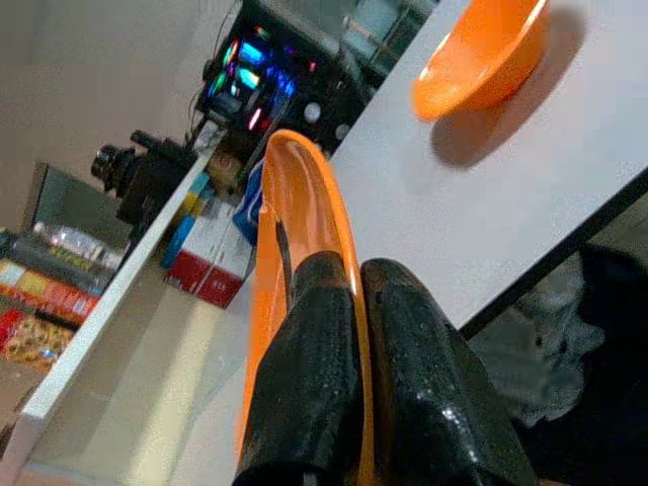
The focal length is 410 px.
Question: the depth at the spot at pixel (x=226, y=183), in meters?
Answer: approximately 1.227 m

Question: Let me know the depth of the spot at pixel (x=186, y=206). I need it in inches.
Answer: approximately 40.8 in

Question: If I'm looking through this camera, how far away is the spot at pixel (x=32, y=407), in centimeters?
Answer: approximately 55.9 cm

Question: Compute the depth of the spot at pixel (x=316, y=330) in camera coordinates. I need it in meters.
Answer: approximately 0.066 m

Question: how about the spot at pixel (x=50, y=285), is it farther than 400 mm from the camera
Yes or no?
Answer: yes

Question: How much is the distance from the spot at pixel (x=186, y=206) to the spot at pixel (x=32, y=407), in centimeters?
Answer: approximately 57.1 cm

